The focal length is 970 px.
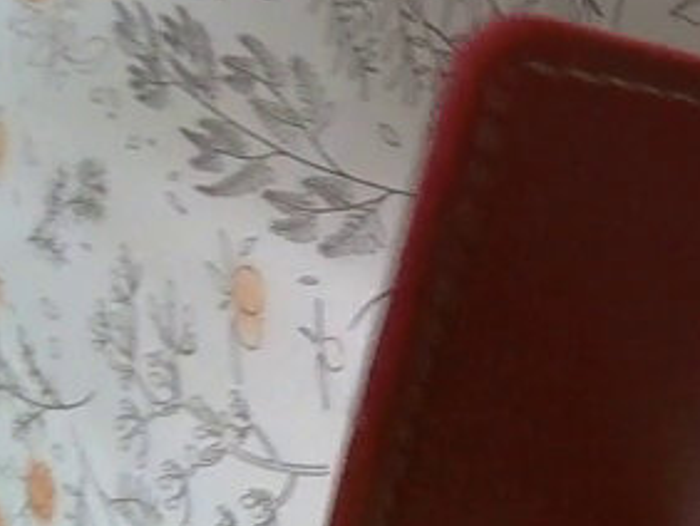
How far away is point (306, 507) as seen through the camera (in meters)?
0.197

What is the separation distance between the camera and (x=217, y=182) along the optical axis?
213 mm

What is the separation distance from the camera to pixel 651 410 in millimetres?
79

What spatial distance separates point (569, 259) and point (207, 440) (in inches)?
6.61

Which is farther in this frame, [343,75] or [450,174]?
[343,75]

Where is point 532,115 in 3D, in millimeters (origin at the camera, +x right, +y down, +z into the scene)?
(12, -10, 63)

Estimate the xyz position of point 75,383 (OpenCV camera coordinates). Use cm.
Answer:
(-7.5, 3.3, 27.7)

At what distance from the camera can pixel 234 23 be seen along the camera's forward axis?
0.203m

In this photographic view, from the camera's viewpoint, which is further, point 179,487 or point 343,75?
point 179,487

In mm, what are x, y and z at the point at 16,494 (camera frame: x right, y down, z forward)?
(-105, 74, 320)

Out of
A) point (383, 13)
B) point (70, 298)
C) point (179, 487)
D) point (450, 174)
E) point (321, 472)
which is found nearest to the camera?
point (450, 174)

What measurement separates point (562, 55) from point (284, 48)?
0.440 feet

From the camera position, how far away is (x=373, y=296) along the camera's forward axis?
175 millimetres

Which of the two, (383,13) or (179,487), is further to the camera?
(179,487)

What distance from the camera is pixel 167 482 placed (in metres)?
0.241

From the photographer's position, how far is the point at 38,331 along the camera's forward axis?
0.294 m

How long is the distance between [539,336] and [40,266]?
9.52 inches

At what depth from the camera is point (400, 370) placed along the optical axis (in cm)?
6.8

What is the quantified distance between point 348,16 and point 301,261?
4.8cm

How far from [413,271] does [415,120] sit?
0.101 metres

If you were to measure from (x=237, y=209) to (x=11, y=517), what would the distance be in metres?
0.171

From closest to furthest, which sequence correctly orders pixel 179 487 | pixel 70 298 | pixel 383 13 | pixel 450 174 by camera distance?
pixel 450 174, pixel 383 13, pixel 179 487, pixel 70 298

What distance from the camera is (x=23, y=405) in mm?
309
